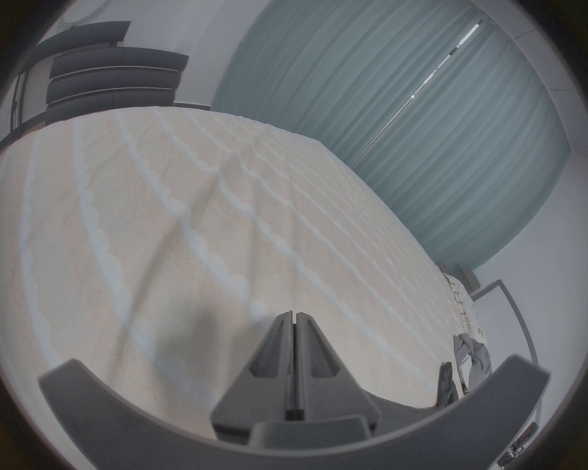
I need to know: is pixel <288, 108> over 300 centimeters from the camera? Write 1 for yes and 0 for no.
0

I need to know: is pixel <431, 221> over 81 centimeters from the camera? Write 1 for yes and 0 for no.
1

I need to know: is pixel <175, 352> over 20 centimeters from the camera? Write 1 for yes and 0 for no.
0

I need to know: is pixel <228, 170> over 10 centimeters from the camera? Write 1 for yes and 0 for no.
1

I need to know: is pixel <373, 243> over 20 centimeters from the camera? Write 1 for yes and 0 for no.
1

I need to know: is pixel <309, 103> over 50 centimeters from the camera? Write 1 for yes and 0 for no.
1

